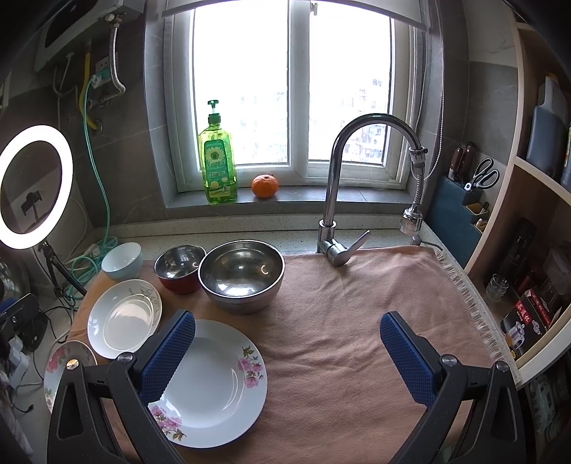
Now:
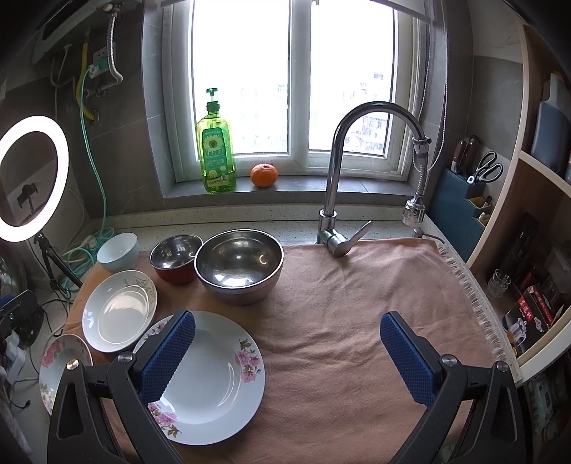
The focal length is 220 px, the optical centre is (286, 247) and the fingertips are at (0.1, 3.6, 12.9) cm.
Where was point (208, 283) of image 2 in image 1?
[211, 292]
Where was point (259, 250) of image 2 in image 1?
[261, 260]
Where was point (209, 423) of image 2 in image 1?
[213, 427]
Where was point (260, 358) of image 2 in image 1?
[263, 365]
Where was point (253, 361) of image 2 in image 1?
[256, 367]
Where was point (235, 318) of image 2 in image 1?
[237, 327]
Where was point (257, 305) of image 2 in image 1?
[259, 314]
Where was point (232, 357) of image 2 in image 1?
[235, 363]
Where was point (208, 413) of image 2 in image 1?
[213, 417]
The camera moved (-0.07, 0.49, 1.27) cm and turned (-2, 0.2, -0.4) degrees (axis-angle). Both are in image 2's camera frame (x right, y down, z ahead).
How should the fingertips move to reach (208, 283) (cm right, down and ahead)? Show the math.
Match in image 1: (211, 292)
Lens distortion: small
Without the rotation = (211, 292) rotated by (2, -0.2, 0.4) degrees = (210, 284)
Parallax in x = 210 - 208 = 2 px, too small to triangulate
Depth by eye ≈ 29.4 cm
Right of the camera ≈ -11.0 cm
Down from the camera ≈ 5.1 cm
From the fingertips = (right, down, depth) - fingertips = (-11.0, 5.1, 29.4) - (0.1, 3.6, 12.9) = (-11.1, 1.5, 16.5) cm
If I closed now, would that point be between the fingertips? no
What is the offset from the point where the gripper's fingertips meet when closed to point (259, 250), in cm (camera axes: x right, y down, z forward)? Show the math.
Match in image 1: (261, 260)
Lens distortion: small
Without the rotation = (261, 260) rotated by (2, -0.2, 0.4) degrees = (260, 252)
Parallax in y = 252 - 250 = 2 px, too small to triangulate
Depth by eye ≈ 38.6 cm
Right of the camera = (x - centre x) * depth / focal length = (259 - 286) * 38.6 / 220 = -4.7 cm
Down from the camera = (y - centre y) * depth / focal length = (250 - 247) * 38.6 / 220 = 0.5 cm
From the fingertips = (right, down, depth) - fingertips = (-4.7, 0.5, 38.6) - (0.1, 3.6, 12.9) = (-4.8, -3.1, 25.7) cm
If I closed now, would that point be between the fingertips? no
